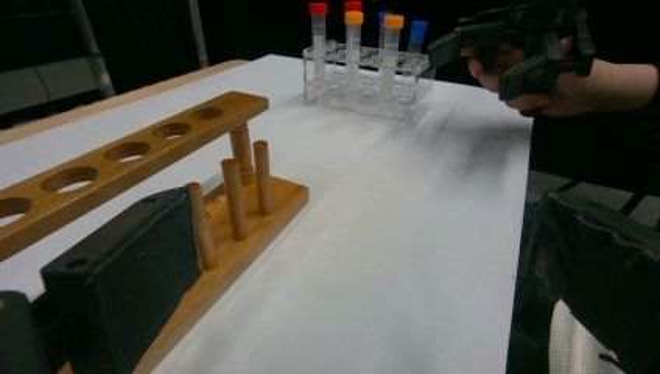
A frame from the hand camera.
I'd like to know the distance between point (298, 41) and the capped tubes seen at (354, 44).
40.7 inches.
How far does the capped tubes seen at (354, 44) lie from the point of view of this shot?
15.9 inches.
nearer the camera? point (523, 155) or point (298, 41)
Point (523, 155).
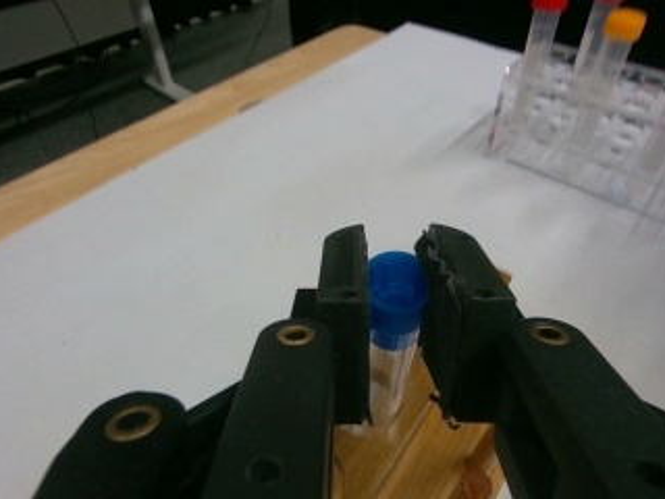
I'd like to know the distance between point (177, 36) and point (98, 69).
17.1 inches.
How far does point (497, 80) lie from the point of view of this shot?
18.4 inches.
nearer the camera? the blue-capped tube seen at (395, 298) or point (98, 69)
The blue-capped tube seen at (395, 298).
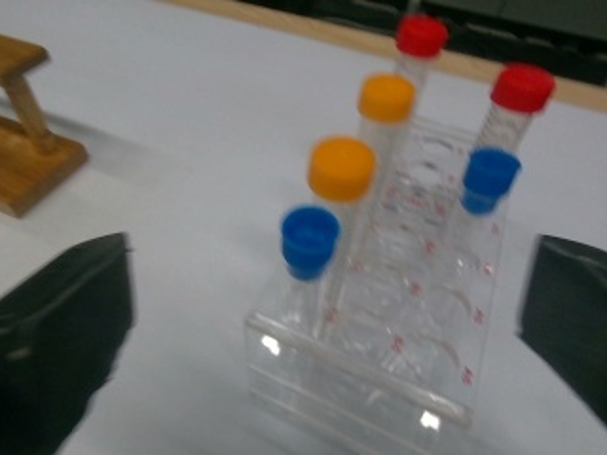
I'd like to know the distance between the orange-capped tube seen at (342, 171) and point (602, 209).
10.6 inches.
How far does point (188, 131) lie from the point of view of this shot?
13.0 inches.
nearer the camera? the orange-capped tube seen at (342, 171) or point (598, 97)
The orange-capped tube seen at (342, 171).
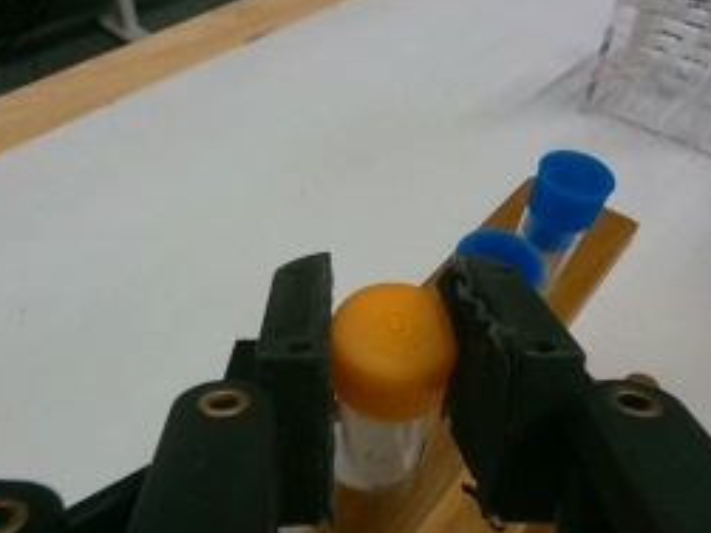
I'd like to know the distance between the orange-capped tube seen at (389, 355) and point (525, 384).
0.7 inches.
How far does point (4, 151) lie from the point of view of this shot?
14.6 inches.
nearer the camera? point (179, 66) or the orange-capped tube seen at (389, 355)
The orange-capped tube seen at (389, 355).
